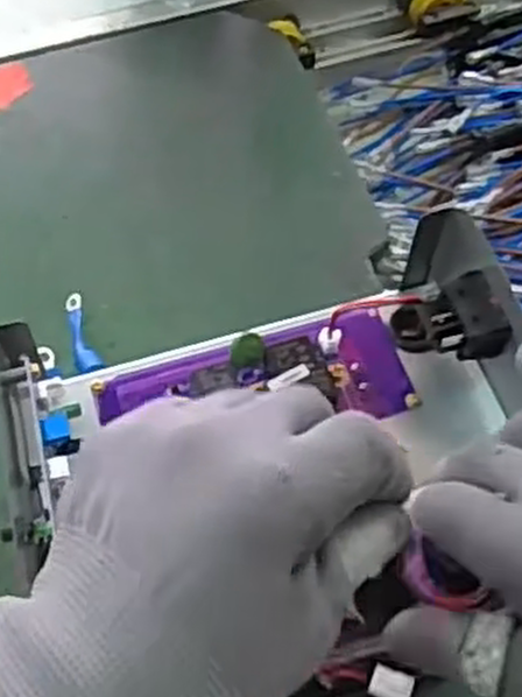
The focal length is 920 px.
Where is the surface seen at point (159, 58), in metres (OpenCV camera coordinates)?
(-0.081, -0.230, 0.716)

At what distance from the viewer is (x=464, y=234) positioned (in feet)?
1.29

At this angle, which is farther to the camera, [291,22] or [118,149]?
[291,22]

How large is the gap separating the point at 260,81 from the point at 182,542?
0.53 meters

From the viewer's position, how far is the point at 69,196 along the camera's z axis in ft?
2.09

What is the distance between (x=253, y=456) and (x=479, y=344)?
16.0 cm

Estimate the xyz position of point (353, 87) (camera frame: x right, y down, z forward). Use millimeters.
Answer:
(76, -217, 767)

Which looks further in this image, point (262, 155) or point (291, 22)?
point (291, 22)

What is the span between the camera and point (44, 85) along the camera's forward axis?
687mm

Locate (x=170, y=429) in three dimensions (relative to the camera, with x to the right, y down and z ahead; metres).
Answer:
(-0.026, 0.023, 0.264)

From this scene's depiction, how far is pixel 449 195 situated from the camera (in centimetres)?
71.7

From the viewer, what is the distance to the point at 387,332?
43.3 centimetres

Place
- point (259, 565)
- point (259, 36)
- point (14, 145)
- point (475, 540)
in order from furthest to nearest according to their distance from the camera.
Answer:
point (259, 36) → point (14, 145) → point (475, 540) → point (259, 565)

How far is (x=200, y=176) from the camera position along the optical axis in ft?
2.17

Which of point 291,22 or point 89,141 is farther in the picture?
point 291,22

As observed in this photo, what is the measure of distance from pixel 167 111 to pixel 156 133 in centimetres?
2.3

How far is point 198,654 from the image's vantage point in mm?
240

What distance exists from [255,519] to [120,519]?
3.8 cm

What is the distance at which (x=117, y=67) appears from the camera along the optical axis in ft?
2.32

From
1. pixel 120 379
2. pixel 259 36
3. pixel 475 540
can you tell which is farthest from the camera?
pixel 259 36

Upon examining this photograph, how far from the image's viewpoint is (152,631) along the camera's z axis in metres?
0.24

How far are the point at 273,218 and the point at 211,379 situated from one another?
271mm

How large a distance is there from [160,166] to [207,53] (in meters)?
0.12
